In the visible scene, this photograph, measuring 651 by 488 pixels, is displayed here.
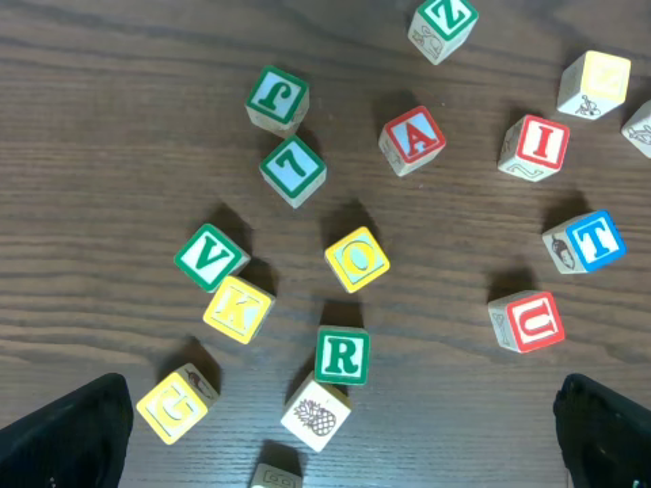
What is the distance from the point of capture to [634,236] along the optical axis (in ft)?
0.961

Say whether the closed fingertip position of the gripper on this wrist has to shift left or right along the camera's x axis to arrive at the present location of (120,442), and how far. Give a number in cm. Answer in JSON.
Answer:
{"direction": "left", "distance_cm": 4.7}

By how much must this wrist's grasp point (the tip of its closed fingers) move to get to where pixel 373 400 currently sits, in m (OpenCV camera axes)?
(0.029, 0.066, 0.185)

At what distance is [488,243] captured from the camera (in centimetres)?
29.1

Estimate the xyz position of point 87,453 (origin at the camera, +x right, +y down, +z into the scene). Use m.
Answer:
(-0.046, 0.041, 0.086)

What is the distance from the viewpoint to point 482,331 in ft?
0.936

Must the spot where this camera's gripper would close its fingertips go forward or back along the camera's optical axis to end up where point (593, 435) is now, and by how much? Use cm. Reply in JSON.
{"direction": "back", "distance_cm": 1.8}

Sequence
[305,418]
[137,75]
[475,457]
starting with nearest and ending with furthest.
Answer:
[305,418], [475,457], [137,75]

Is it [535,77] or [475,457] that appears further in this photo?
[535,77]

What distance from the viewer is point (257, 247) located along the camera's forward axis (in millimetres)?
288

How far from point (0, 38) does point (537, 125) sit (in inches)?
14.04

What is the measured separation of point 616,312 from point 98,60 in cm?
38.8

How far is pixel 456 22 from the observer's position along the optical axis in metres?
0.274

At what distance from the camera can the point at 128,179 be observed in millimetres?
291

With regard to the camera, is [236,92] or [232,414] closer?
[232,414]

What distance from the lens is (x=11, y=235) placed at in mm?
287

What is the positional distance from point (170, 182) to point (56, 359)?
13.2 centimetres

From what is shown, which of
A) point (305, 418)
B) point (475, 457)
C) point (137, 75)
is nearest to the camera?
point (305, 418)

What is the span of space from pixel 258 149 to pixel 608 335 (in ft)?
0.867

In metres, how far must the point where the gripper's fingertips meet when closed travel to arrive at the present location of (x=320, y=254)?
0.195

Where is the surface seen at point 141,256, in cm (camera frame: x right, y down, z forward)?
(-11.8, 0.8, 28.6)

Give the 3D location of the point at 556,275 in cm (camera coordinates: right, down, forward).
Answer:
(15.5, 2.1, 29.0)

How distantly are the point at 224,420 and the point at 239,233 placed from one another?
0.118 metres

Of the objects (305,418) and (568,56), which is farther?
(568,56)

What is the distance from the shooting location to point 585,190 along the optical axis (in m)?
0.296

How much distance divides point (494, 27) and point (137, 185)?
0.268m

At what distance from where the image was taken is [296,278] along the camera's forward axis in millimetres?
287
